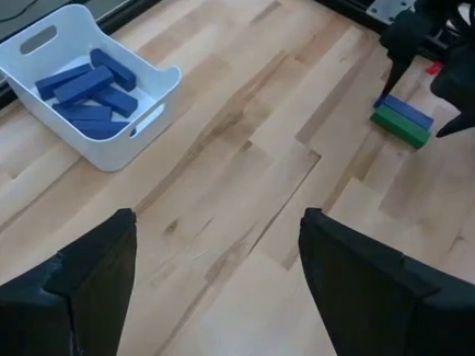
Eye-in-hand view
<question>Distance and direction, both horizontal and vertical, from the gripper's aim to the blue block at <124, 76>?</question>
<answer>Left 0.09 meters, up 0.00 meters.</answer>
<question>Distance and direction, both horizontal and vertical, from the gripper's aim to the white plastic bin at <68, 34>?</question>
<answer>Left 0.17 meters, up 0.05 meters.</answer>
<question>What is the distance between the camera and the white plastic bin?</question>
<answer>Roughly 0.47 meters.</answer>
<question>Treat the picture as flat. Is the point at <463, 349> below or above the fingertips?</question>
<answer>Below.</answer>
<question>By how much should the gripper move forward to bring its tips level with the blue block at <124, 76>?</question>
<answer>Roughly 0.38 meters.</answer>
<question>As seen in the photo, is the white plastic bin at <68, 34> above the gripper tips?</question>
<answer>Yes.</answer>
